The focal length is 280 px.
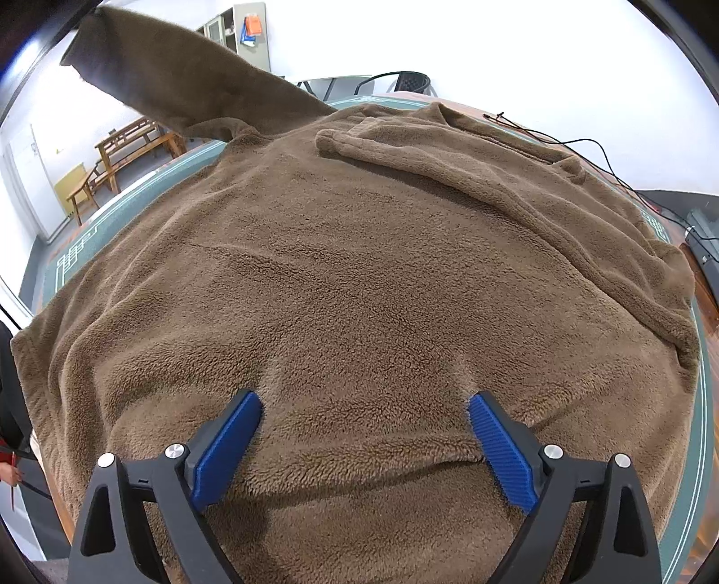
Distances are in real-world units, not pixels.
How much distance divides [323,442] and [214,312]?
0.09 metres

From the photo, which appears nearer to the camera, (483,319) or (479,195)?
(483,319)

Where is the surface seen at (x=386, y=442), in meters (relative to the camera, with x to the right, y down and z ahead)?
(0.009, 0.047, 0.096)

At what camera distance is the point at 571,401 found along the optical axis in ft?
0.34

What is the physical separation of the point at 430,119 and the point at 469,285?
0.31 m

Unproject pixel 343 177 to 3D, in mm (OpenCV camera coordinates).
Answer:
(-16, -112, 203)

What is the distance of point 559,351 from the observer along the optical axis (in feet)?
0.39

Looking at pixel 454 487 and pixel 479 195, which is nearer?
pixel 454 487

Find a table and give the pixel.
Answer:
(707, 404)

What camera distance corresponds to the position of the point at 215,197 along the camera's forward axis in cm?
19.9

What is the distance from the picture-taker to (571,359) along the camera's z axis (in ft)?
0.38

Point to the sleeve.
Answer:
[188,85]

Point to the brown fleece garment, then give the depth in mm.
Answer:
[359, 269], 148 mm

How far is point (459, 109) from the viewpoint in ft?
1.57

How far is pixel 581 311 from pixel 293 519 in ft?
0.60

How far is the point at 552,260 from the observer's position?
15.0 centimetres

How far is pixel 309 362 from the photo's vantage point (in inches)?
4.58

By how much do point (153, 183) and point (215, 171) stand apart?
144 mm

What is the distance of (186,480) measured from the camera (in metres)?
0.06

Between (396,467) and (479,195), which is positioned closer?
(396,467)
